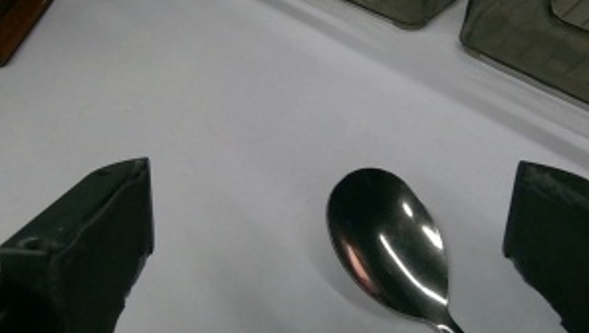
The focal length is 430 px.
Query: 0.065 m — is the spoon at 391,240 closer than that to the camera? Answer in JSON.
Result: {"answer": false}
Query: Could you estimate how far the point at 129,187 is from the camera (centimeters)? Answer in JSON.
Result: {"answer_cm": 7.6}
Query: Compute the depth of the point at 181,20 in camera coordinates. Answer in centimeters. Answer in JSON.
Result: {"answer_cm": 24.9}
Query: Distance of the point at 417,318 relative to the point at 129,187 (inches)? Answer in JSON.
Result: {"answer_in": 3.8}
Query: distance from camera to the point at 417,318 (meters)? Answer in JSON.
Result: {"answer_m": 0.133}
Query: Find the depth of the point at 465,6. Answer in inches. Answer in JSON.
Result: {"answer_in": 9.2}
